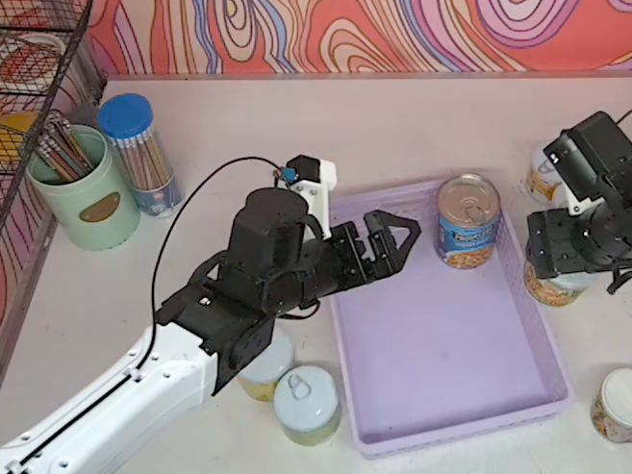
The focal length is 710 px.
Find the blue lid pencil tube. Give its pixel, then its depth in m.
(128, 121), 0.906 m
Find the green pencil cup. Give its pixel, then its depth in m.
(75, 173), 0.938 m
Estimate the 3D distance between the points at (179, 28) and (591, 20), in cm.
69.1
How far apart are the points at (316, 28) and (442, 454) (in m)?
0.690
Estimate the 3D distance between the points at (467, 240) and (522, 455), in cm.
26.5
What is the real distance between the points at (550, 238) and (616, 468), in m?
0.337
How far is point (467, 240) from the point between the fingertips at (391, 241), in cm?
15.7
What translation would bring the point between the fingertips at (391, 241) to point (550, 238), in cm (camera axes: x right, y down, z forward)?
15.9, -1.8, -10.8
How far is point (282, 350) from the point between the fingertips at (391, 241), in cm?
20.2
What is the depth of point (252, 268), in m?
0.614
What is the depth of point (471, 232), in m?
0.916
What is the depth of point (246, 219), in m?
0.607
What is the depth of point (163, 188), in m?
0.996
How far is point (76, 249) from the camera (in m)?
1.015
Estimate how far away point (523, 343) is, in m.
0.927
